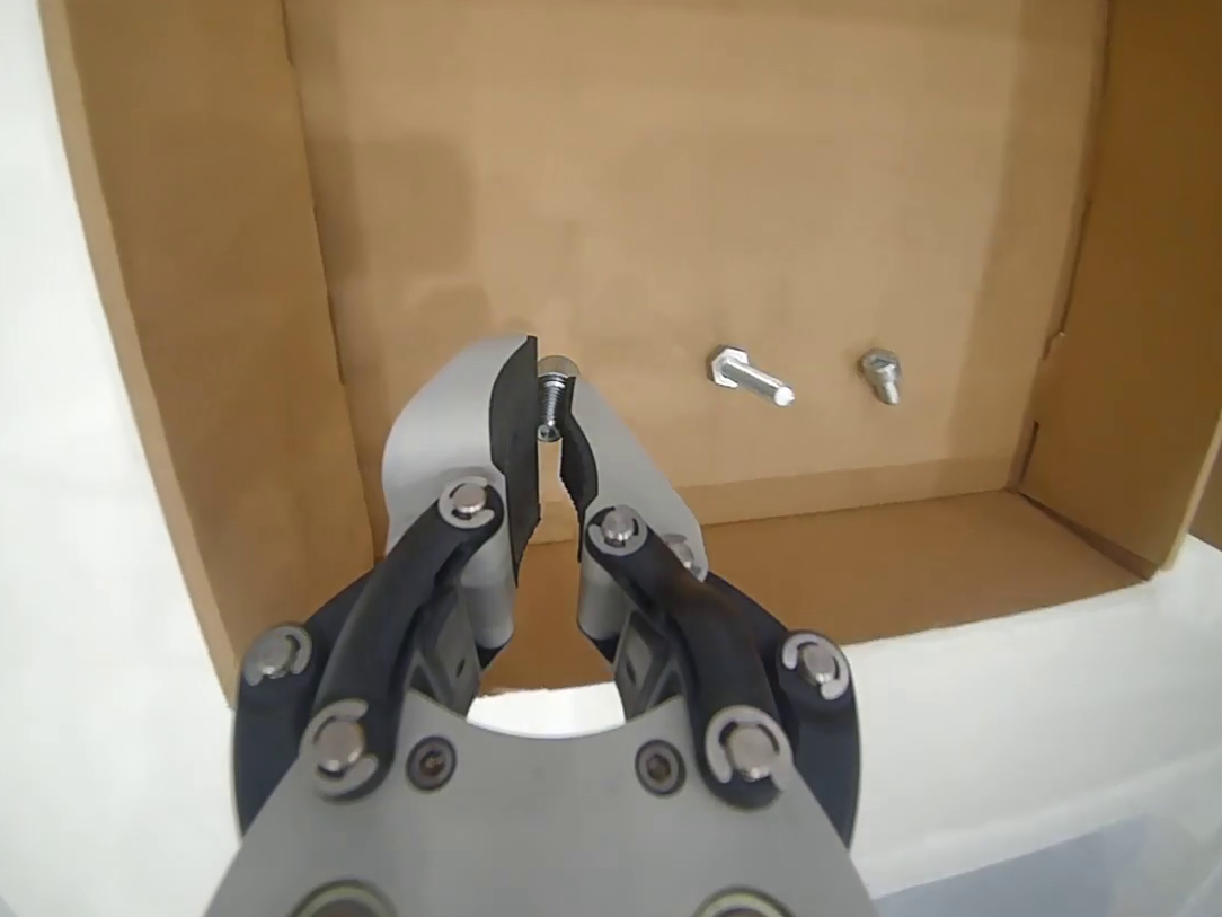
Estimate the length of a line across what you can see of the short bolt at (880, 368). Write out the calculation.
Real size ≈ 2.2 cm
Edges: (867, 351), (900, 395)
Size in the image = √((900 − 867)² + (395 − 351)²) = 55 px
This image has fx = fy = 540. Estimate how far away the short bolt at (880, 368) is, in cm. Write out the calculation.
Distance from the camera = focal length × real size ÷ size in the image = 540 × 2.2 ÷ 55 = 21.6 cm
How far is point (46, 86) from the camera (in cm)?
15.1
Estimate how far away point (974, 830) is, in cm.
33.5
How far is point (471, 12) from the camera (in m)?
0.156
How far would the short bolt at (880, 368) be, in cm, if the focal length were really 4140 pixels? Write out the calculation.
Distance from the camera = focal length × real size ÷ size in the image = 4140 × 2.2 ÷ 55 = 165.6 cm
